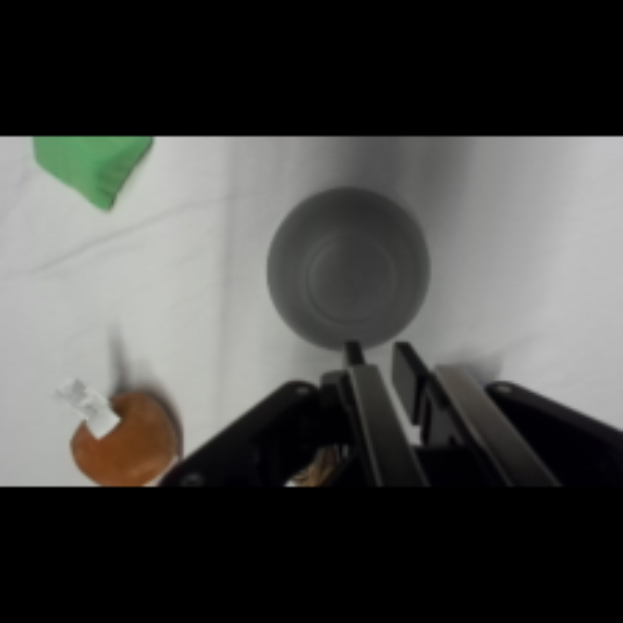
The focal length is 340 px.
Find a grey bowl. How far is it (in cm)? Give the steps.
Pixel: (346, 265)
Endpoints: (268, 269), (429, 269)
Apparent size = 429 - 268 = 161 px
True size ≈ 15.6 cm
Distance from the camera = focal length × true size / apparent size = 340 × 15.6 / 161 = 32.9 cm
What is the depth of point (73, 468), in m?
0.430
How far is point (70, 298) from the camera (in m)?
0.382
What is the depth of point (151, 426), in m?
0.363
